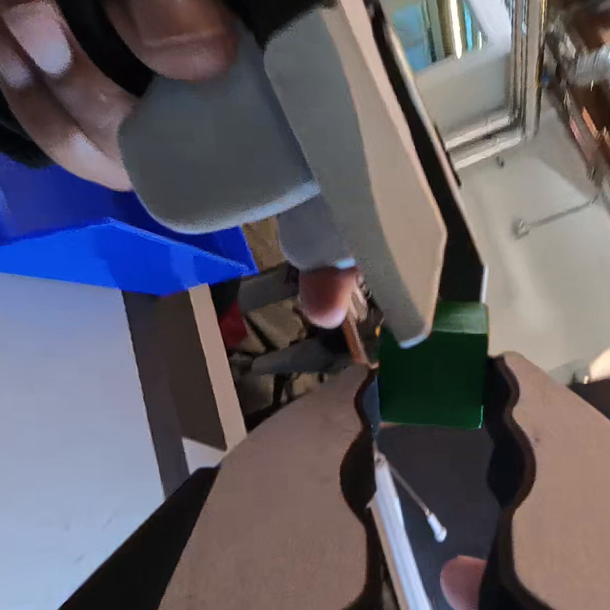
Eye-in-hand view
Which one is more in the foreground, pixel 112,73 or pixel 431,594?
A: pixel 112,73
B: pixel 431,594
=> A
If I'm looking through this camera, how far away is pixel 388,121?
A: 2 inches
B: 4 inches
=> B
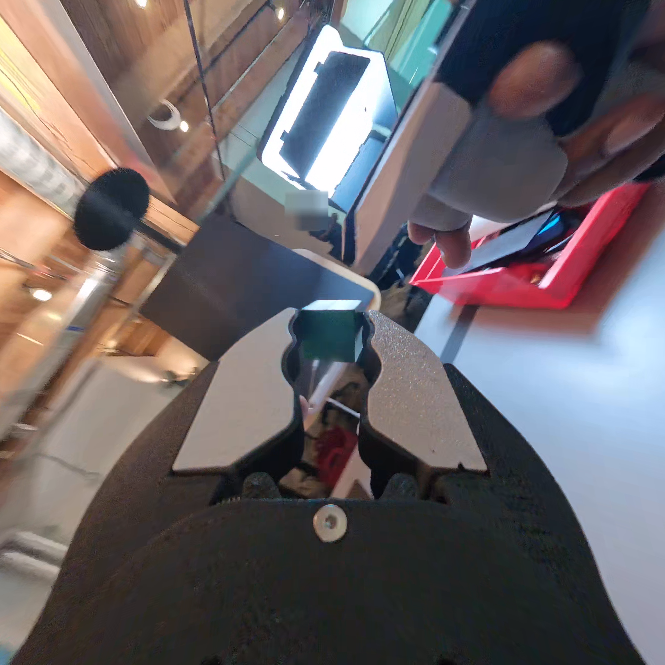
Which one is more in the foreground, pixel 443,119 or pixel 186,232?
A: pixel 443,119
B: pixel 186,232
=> A
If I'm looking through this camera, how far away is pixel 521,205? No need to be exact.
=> 4 inches
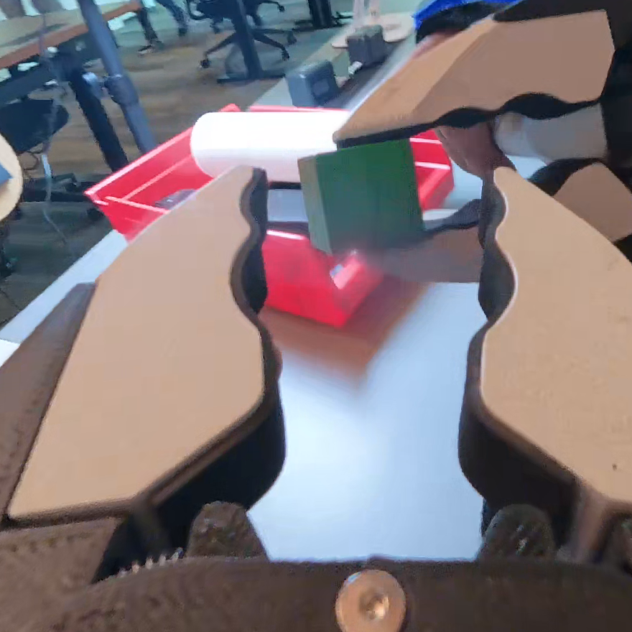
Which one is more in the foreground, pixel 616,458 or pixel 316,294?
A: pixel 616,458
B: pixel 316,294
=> A
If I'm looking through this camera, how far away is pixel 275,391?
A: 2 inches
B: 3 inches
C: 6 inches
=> B
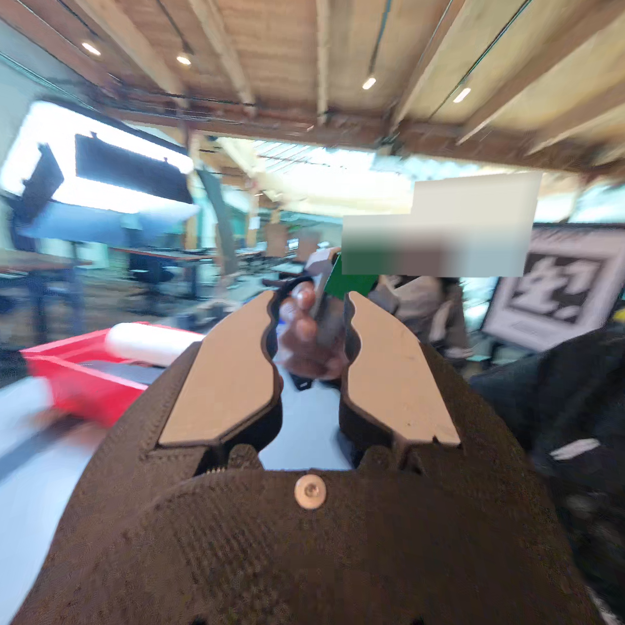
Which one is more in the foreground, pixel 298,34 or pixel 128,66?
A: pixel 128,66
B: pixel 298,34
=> B
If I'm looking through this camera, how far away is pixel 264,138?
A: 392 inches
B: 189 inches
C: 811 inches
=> B
